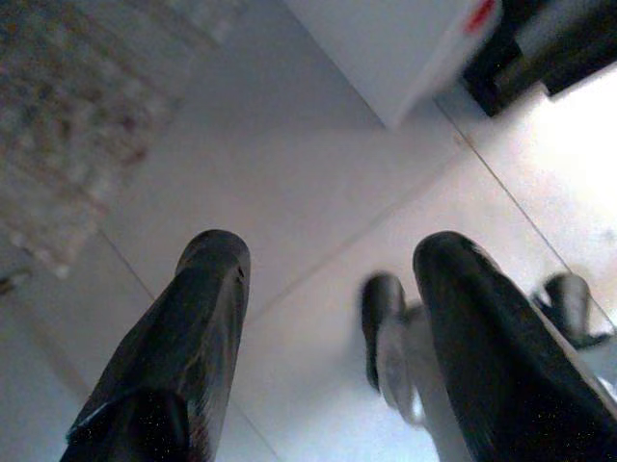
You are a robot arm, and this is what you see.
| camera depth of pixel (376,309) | 60 cm |
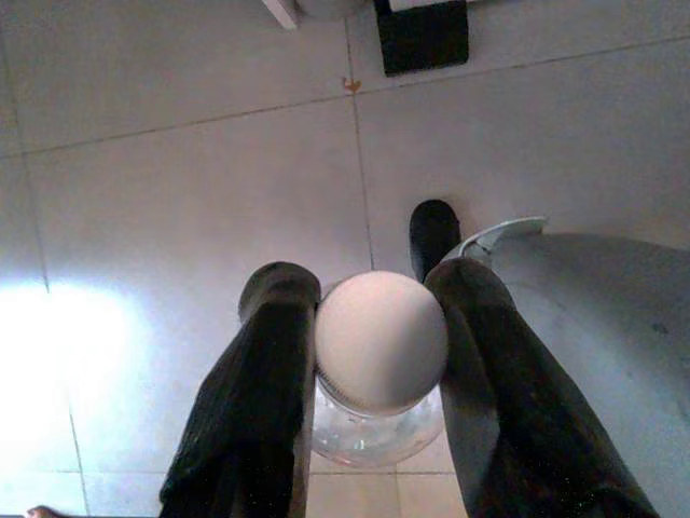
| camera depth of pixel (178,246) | 70 cm |
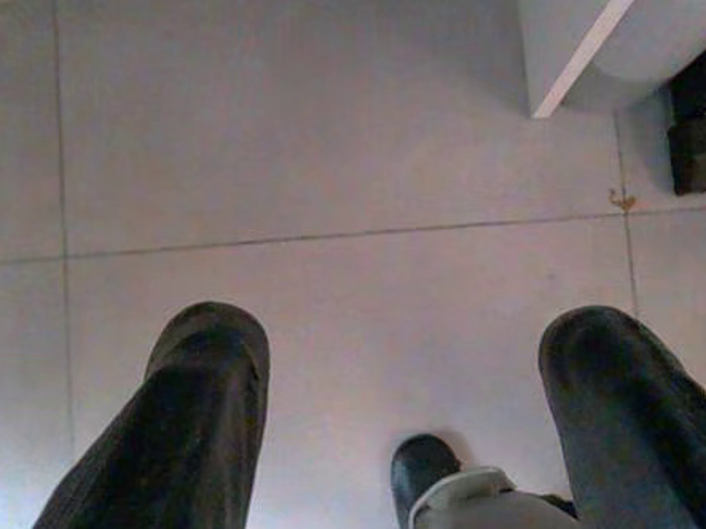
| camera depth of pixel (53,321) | 64 cm |
